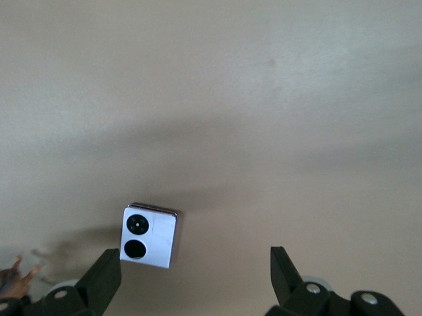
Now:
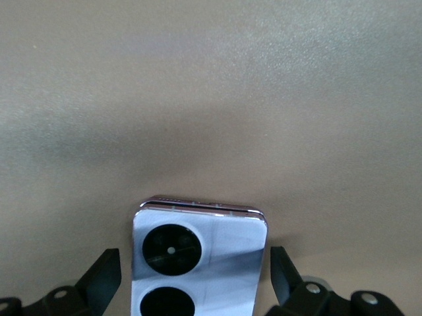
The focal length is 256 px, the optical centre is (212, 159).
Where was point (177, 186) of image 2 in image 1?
[143, 199]
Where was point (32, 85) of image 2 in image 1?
[91, 157]
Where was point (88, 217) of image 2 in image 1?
[107, 209]
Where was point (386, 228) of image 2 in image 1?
[231, 225]
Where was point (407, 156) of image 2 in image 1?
[237, 195]
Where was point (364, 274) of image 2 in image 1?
[223, 245]
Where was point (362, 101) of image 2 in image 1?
[217, 172]
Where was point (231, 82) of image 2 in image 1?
[165, 161]
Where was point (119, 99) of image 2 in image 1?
[122, 164]
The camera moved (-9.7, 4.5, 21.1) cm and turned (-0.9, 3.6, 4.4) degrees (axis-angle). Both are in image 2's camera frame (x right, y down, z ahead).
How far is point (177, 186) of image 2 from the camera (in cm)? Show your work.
In image 1: (143, 199)
Lens distortion: small
Without the rotation = (143, 199) rotated by (0.9, -3.6, -4.4) degrees = (129, 201)
Shift in x = 129 − 177 = -48 px
Pixels from centre = 129 − 212 = -83 px
Depth = (focal length × move right − pixels from centre × move ahead) ÷ shift = (256 × (-9.7) − (-83) × 21.1) ÷ (-48) = (-2483.2 − (-1751.3)) ÷ (-48) = -731.9 ÷ (-48) = 15.2 cm
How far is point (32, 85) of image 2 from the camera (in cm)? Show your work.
In image 1: (91, 157)
Lens distortion: small
Without the rotation = (91, 157) rotated by (0.9, -3.6, -4.4) degrees = (71, 163)
Shift in y = 163 − 85 = 78 px
Pixels from centre = 163 − 159 = 4 px
Depth = (focal length × move down − pixels from centre × move ahead) ÷ shift = (256 × 4.5 − 4 × 21.1) ÷ 78 = (1152 − 84.4) ÷ 78 = 1067.6 ÷ 78 = 13.7 cm
